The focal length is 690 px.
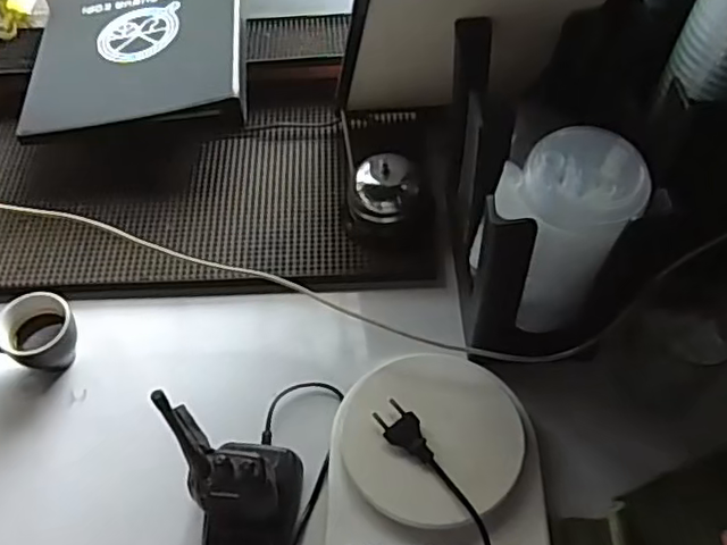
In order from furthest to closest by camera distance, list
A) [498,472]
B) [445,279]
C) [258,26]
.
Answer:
[258,26] > [445,279] > [498,472]

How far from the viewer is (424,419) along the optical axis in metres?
0.540

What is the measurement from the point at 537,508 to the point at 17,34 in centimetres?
78.6

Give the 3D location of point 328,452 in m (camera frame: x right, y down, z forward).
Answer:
(-0.029, 0.148, 0.562)

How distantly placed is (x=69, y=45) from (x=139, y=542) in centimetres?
56.0

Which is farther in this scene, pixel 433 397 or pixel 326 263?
pixel 326 263

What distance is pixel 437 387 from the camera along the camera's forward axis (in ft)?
1.820

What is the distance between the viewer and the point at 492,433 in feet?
1.794

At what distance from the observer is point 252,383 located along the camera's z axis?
0.631 metres

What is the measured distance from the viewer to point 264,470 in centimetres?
44.6

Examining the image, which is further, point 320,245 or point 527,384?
point 320,245

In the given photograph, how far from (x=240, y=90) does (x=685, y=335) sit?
0.480 metres

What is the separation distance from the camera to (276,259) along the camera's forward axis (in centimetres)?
71.3

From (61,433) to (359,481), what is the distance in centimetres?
26.4

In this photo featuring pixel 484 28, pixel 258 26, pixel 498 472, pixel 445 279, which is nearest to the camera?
pixel 498 472

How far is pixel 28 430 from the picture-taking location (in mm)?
585

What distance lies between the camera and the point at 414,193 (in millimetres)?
692

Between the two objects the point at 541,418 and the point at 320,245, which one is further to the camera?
the point at 320,245

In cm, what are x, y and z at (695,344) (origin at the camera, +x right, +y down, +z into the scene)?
(26.3, 5.8, 55.4)

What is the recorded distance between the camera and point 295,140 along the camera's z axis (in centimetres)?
78.2

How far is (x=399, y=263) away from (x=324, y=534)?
10.75 inches

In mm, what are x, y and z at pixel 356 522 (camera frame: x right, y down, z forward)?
(-6, 190, 516)

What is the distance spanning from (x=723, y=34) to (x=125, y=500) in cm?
56.4
